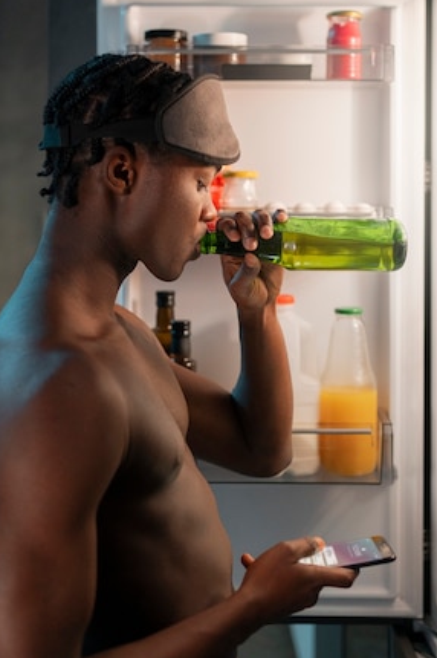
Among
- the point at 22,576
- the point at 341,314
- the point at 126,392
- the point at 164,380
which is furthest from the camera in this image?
the point at 341,314

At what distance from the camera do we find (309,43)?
6.46 feet

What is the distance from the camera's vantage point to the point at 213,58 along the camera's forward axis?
1.87 meters

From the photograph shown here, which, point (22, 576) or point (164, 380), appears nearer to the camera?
point (22, 576)

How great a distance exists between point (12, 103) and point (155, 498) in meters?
3.90

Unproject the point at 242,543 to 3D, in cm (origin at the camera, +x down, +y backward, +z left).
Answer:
(37, -204, -4)

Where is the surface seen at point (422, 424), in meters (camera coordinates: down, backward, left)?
(0.16, -1.97, -0.34)

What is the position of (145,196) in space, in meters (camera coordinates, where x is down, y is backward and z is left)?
(-0.14, -1.27, 0.08)

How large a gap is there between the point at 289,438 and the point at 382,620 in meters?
0.57

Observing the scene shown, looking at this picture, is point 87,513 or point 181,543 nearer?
point 87,513

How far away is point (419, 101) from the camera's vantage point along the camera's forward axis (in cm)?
195

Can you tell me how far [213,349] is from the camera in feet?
6.62

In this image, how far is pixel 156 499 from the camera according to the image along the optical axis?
1247 mm

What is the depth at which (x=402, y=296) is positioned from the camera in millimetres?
1955

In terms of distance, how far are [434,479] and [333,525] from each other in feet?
0.63

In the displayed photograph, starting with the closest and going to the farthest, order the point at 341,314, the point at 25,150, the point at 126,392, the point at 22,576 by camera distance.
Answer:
the point at 22,576
the point at 126,392
the point at 341,314
the point at 25,150

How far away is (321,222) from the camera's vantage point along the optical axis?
1730mm

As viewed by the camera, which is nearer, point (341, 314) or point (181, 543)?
point (181, 543)

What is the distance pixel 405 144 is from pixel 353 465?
0.53m

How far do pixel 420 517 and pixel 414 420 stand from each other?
0.56ft

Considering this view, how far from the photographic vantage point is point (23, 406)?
3.52 feet

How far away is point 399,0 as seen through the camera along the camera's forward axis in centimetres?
193

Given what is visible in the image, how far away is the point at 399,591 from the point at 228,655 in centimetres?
70
